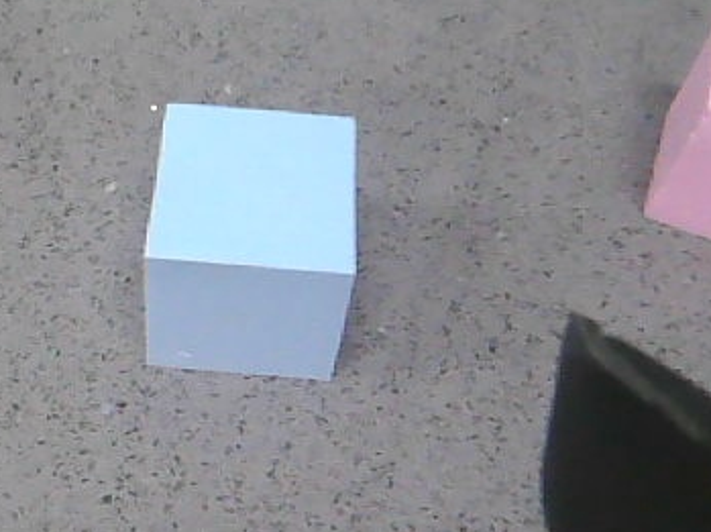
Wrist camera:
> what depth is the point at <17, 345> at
About 0.318 m
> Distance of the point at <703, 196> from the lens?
About 0.367 m
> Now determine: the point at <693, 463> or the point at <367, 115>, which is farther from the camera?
The point at <367, 115>
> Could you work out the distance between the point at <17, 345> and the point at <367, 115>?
About 0.164 m
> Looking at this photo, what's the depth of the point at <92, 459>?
About 0.300 m
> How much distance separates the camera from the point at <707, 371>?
About 0.349 m
